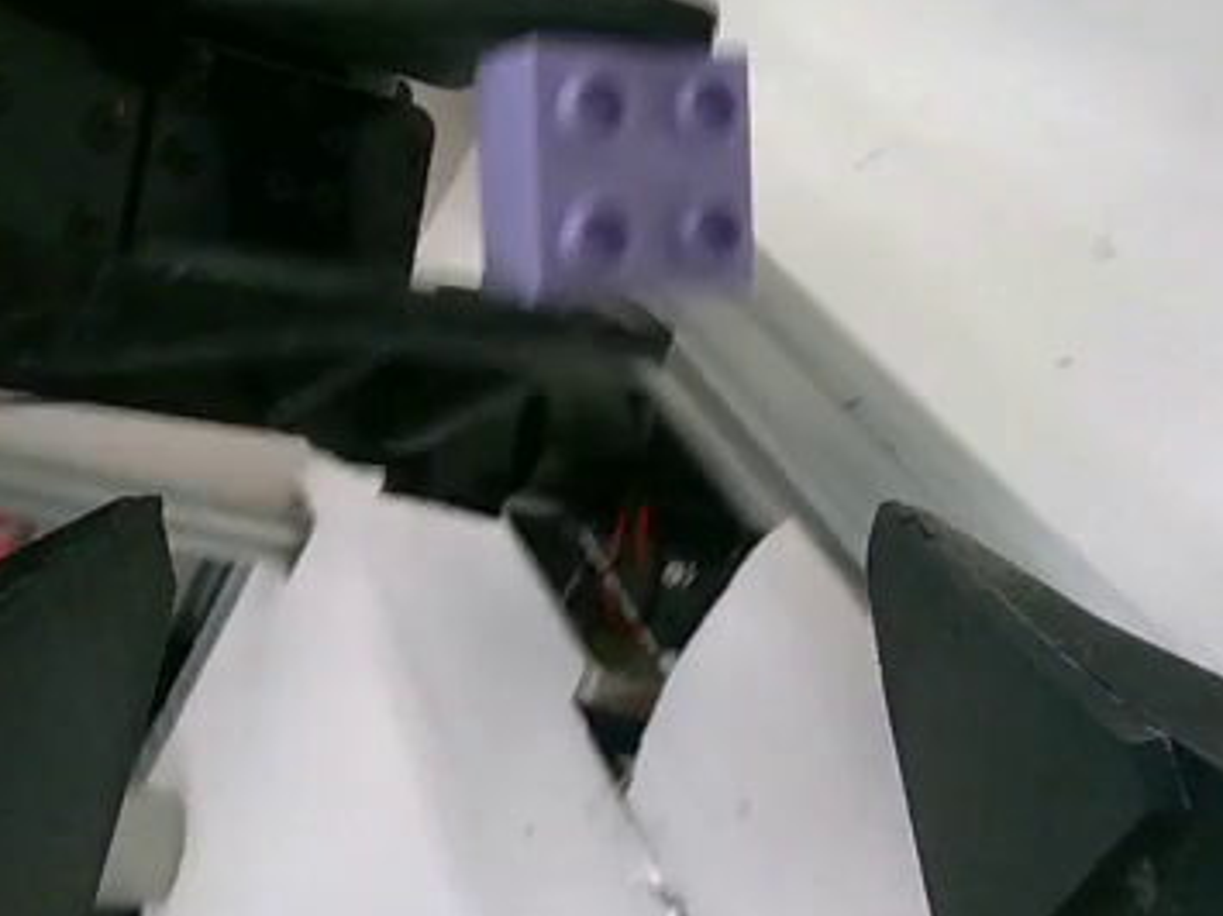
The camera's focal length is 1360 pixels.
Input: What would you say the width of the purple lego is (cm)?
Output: 3.5 centimeters.
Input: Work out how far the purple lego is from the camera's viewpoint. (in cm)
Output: 16.7 centimeters.
